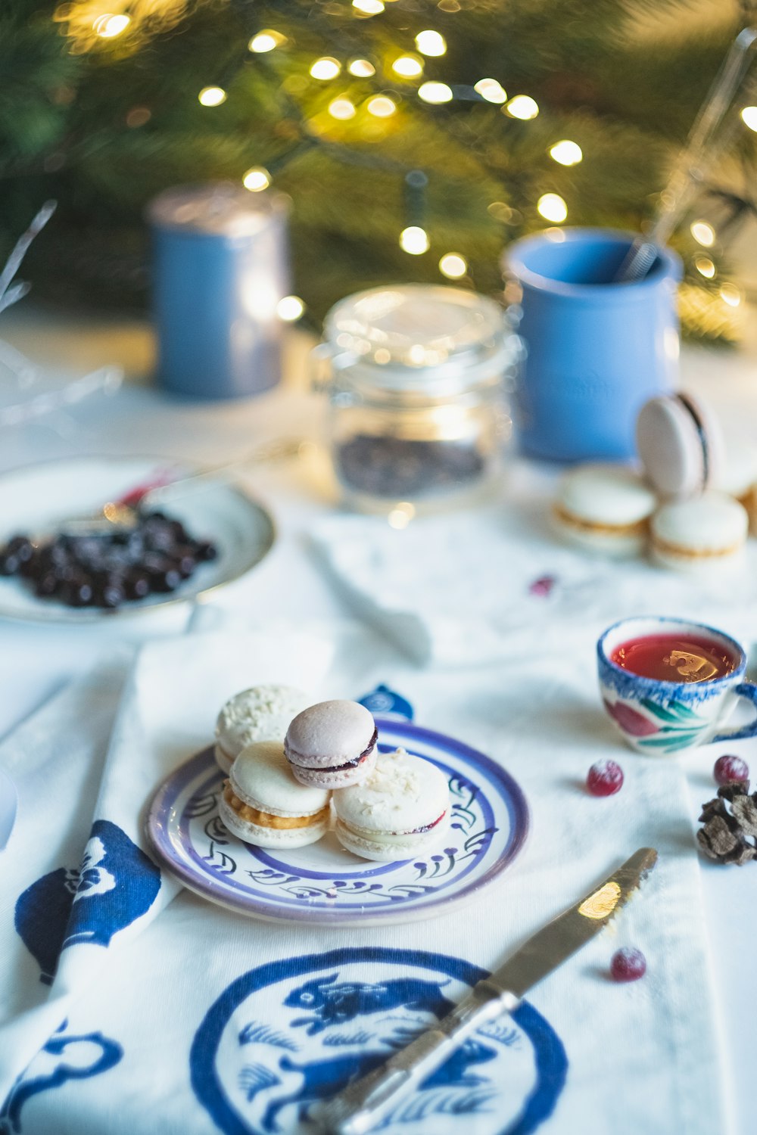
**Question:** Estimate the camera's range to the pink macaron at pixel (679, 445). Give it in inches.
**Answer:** About 33.5 in.

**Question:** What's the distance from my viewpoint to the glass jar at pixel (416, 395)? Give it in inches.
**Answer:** About 35.7 in.

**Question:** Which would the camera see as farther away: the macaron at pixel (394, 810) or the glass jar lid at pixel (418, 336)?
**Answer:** The glass jar lid.

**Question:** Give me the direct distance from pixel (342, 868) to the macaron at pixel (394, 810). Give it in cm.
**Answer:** About 3.0 cm.

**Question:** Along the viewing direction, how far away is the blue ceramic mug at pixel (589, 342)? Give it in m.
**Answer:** About 0.929 m.

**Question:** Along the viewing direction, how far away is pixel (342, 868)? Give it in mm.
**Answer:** About 680 mm.

